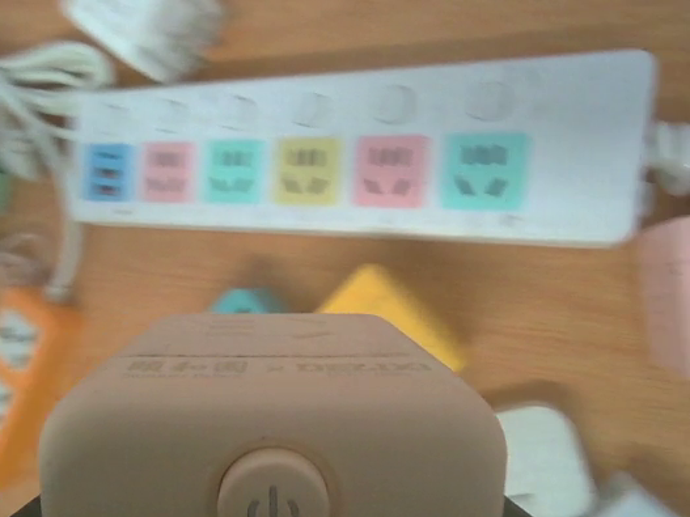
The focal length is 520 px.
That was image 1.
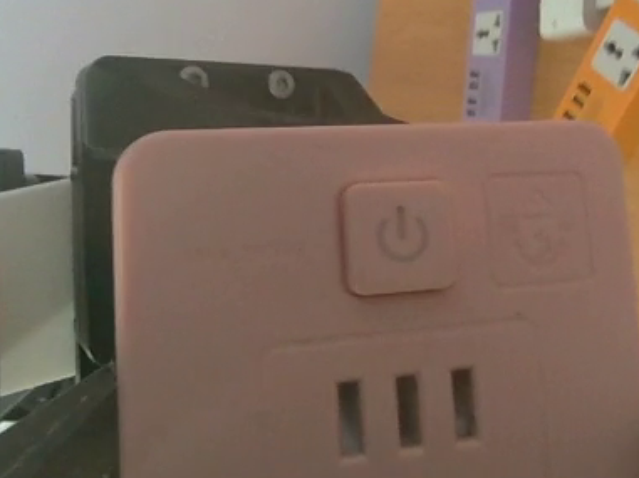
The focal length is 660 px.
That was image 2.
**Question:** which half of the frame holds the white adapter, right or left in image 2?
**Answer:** right

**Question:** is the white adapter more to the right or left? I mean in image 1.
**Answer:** left

